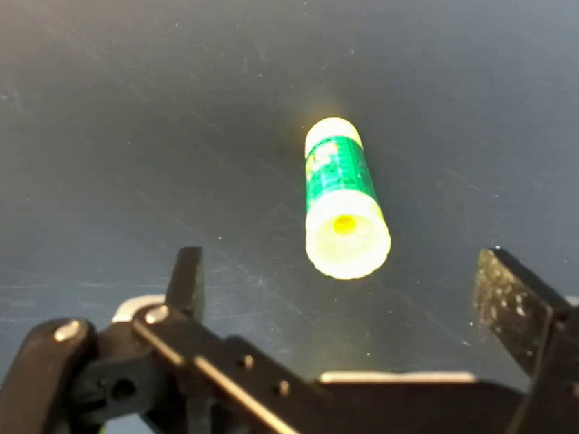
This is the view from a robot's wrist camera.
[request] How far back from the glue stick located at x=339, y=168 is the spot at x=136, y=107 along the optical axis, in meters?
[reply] The difference in camera distance, the spot at x=136, y=107 minus the glue stick located at x=339, y=168, is 0.067 m.
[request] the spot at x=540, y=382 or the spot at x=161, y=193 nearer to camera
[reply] Of the spot at x=540, y=382 and the spot at x=161, y=193, the lower depth value goes to the spot at x=540, y=382.
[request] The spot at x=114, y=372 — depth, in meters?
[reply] The camera depth at the spot at x=114, y=372 is 0.108 m.
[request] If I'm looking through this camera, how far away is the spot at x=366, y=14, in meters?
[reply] Relative to the camera, the spot at x=366, y=14 sits at a depth of 0.259 m.
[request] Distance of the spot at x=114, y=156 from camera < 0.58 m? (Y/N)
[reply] Y
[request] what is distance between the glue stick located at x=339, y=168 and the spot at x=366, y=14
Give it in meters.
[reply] distance from the glue stick located at x=339, y=168 to the spot at x=366, y=14 is roughly 0.094 m
